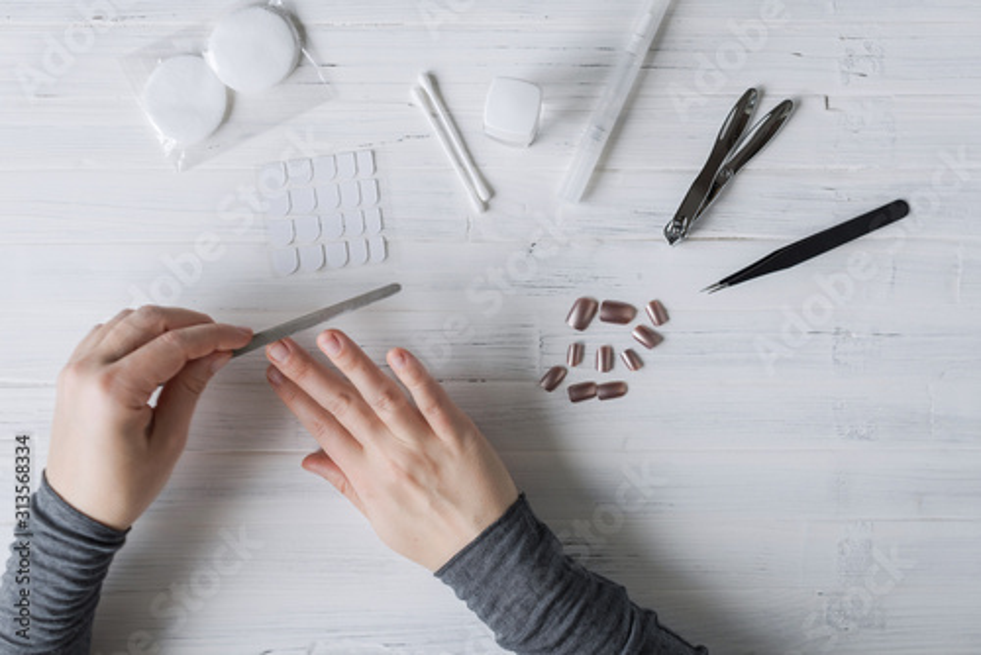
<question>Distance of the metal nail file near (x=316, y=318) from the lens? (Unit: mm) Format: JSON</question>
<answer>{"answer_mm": 642}</answer>
